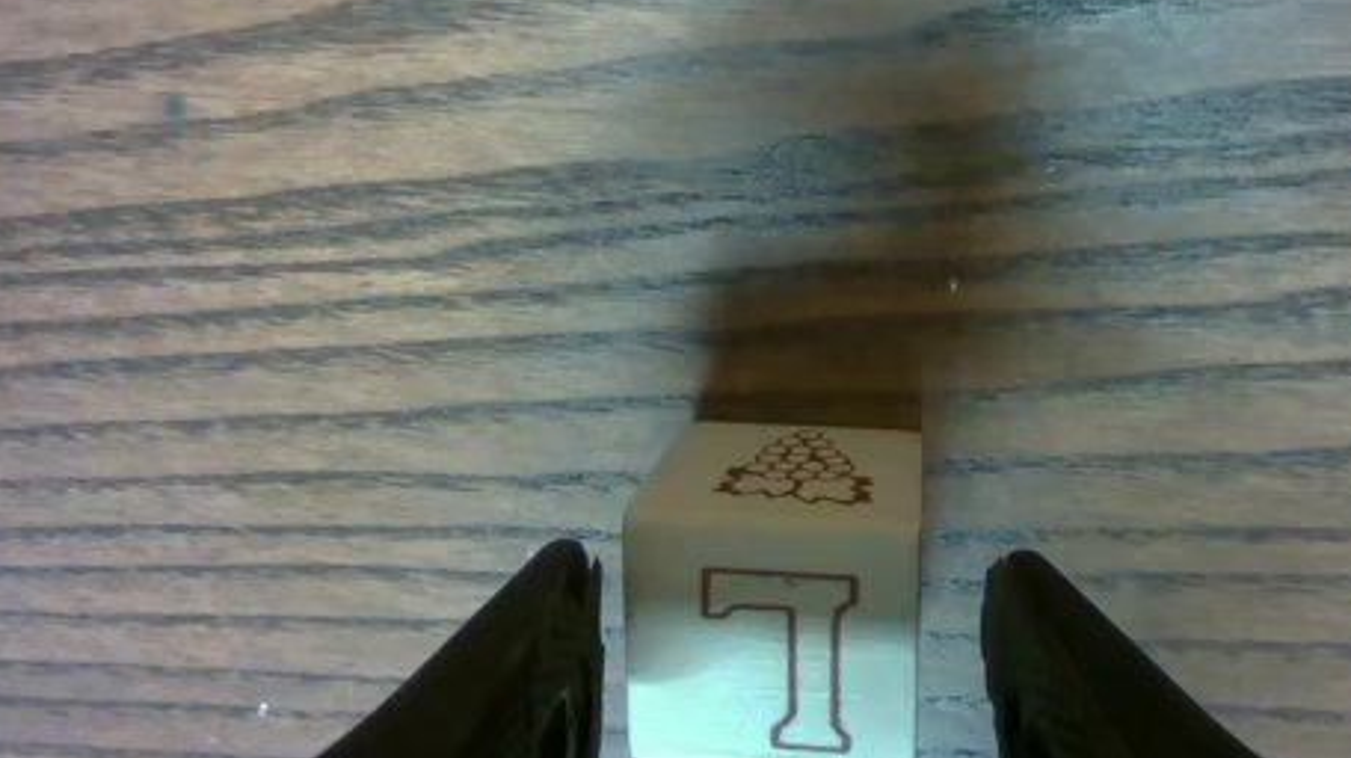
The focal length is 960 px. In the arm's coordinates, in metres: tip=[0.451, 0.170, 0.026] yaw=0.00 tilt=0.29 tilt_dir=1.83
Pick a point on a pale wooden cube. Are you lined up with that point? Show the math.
Pale wooden cube: at (771, 525)
Going straight down, the gripper lands at: (817, 586)
Error right in the image: about -0.005 m
Error up in the image: about 0.006 m
Image right, in the arm's axes = (cos(yaw), sin(yaw)) = (cos(0.00), sin(0.00)) = (1.000, 0.000)
Image up, in the arm's axes = (-sin(yaw), cos(yaw)) = (0.000, 1.000)
Move = error right * image right + error up * image up = -0.005 * (1.000, 0.000) + 0.006 * (0.000, 1.000) = (-0.005, 0.006) m
New position = tip + move = (0.451, 0.170) + (-0.005, 0.006) = (0.446, 0.176) m
Distance to move = sqrt((-0.005)^2 + 0.006^2) = 0.008 m
Lined up (within 0.02 m)? 0.008 < 0.02, so yes
